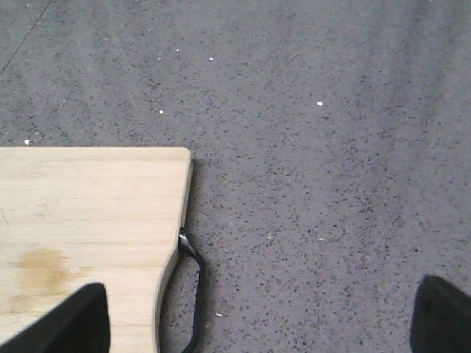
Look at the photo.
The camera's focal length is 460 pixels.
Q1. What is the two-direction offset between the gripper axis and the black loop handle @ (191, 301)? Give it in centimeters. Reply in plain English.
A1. Aligning the claw with the black loop handle @ (191, 301) in gripper coordinates takes 4.8cm left and 10.9cm down.

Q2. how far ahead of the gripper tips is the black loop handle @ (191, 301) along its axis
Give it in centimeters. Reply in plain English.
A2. In the pointing direction, the distance still to close between the jaws and the black loop handle @ (191, 301) is 16.5cm.

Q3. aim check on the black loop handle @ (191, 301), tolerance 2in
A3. No

